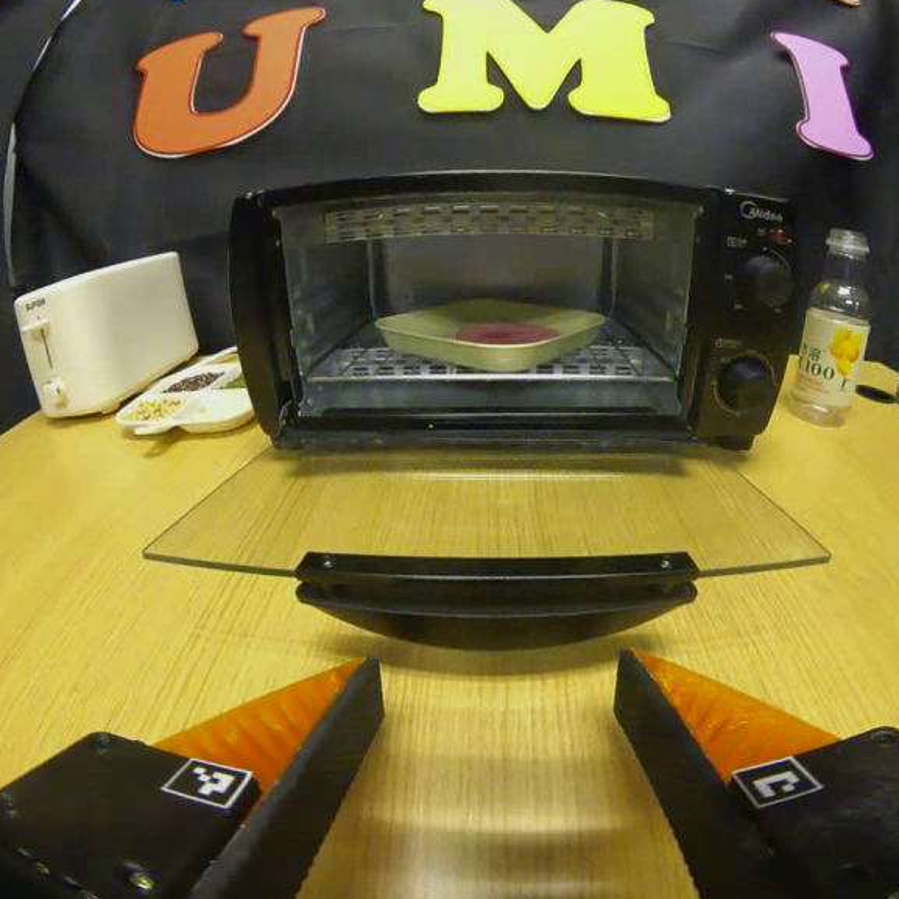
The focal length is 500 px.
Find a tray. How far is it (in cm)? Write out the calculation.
Position in the image: (418, 334)
Opposite edges: (382, 335), (597, 335)
Span in pixels = 597 − 382 = 215 px
True span ≈ 15.4 cm
Distance = focal length × true span / span in pixels = 500 × 15.4 / 215 = 35.8 cm
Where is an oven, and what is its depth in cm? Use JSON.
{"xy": [500, 276], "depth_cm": 49.3}
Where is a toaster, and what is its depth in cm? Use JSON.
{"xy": [106, 323], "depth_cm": 35.0}
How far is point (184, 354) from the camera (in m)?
0.50
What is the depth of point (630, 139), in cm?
49.6
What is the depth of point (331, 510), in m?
0.26
